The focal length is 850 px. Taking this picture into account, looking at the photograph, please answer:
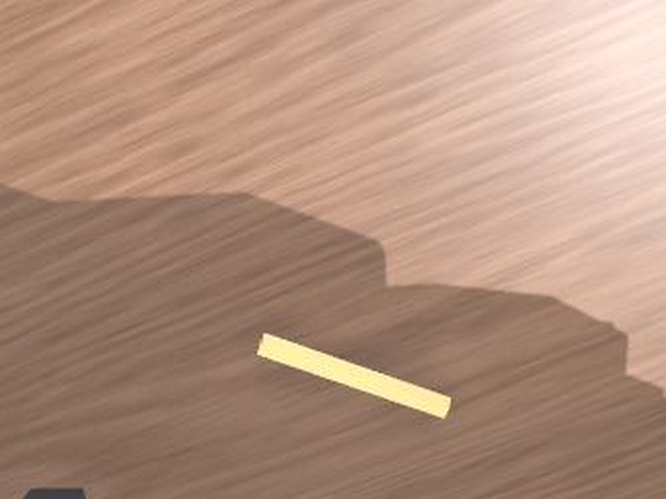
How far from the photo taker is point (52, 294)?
0.492ft

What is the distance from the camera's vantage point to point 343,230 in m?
0.14

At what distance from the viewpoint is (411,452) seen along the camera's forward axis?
160mm

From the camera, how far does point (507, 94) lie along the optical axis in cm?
13.1

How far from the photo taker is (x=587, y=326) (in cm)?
14.7

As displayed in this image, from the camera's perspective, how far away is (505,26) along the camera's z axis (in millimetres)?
127

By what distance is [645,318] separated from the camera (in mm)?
146

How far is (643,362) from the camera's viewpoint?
150mm

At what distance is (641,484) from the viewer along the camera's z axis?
6.35 inches
